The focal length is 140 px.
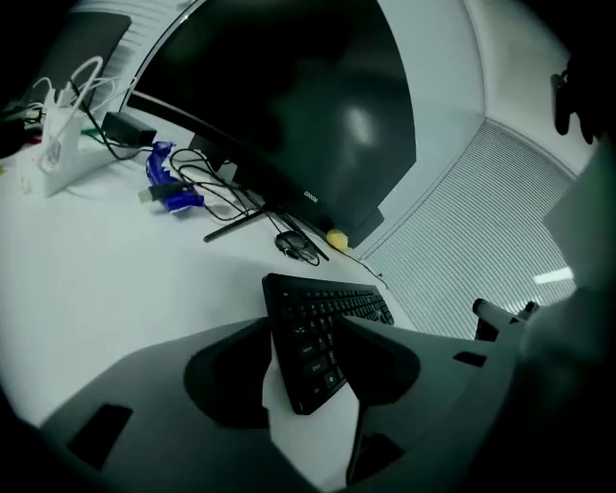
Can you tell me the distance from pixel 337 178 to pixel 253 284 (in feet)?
0.86

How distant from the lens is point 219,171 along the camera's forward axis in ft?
0.97

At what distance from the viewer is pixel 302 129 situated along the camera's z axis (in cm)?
18.0

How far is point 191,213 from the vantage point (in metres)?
0.18

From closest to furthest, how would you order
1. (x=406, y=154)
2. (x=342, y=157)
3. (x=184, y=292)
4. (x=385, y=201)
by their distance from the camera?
(x=184, y=292) → (x=342, y=157) → (x=406, y=154) → (x=385, y=201)

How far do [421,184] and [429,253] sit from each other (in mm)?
420

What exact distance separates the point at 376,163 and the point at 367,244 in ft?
2.14

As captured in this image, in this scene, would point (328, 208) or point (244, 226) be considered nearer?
point (244, 226)

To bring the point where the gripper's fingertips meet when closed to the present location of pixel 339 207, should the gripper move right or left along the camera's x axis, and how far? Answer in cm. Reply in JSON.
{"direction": "right", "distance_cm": 7.9}

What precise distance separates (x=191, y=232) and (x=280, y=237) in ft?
0.50

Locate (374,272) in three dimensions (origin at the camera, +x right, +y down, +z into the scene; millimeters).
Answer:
(442, 167, 874)

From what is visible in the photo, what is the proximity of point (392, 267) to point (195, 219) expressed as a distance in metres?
0.98

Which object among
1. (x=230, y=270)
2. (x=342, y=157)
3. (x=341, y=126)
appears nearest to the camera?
(x=230, y=270)

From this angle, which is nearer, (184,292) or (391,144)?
(184,292)

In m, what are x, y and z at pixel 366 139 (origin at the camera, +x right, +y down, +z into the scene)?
(0.125, -0.222, 0.249)

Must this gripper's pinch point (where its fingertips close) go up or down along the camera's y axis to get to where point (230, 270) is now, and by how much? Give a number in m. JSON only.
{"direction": "up", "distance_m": 0.023}

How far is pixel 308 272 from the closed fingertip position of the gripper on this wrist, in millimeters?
189

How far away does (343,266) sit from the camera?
496 millimetres

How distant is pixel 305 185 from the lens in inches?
10.24

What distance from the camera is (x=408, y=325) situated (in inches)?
22.12

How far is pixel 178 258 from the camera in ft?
0.41

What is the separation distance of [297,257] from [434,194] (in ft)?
3.46

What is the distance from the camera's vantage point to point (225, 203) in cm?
20.6

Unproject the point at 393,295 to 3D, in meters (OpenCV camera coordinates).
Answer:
(0.529, 0.298, 0.781)

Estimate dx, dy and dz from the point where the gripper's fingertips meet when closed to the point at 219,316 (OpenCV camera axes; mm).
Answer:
(-91, 14, 10)

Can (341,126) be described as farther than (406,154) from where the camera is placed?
No

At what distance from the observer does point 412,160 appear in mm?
402
